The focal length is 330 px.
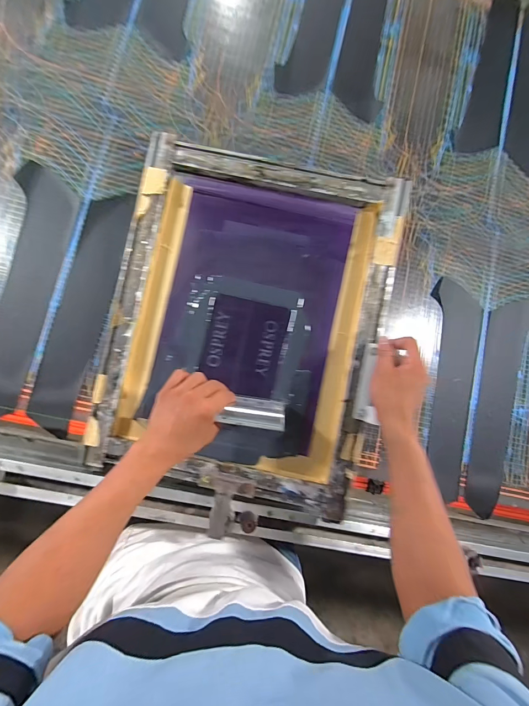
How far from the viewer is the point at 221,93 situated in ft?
2.09

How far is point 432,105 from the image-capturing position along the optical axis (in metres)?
0.70

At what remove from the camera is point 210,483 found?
50.8 cm

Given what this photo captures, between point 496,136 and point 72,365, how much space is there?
97.4 centimetres

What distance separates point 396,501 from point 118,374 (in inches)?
17.31

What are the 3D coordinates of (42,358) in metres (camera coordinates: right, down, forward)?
(-0.372, 0.010, 0.553)

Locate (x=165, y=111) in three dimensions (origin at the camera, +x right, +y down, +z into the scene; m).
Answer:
(-0.185, -0.451, 0.617)

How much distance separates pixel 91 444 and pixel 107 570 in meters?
0.19

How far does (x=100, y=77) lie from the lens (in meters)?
0.61

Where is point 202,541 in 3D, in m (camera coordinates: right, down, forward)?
(-0.102, 0.311, 0.546)

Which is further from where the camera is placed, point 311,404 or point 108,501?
point 311,404

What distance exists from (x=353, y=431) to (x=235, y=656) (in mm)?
315

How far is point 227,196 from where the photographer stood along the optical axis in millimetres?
558

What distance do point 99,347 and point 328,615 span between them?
1435 millimetres

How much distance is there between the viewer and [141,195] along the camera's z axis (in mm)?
539

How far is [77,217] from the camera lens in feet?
1.89

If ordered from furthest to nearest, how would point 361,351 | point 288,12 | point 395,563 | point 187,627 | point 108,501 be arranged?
point 288,12
point 361,351
point 395,563
point 108,501
point 187,627

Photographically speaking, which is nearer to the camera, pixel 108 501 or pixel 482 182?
pixel 108 501

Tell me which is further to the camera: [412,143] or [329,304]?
[412,143]

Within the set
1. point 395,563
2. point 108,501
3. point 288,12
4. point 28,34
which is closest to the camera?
point 108,501

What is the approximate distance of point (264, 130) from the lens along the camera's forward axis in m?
0.64

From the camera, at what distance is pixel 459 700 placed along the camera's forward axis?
24.8cm

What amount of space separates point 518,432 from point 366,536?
36.6 centimetres
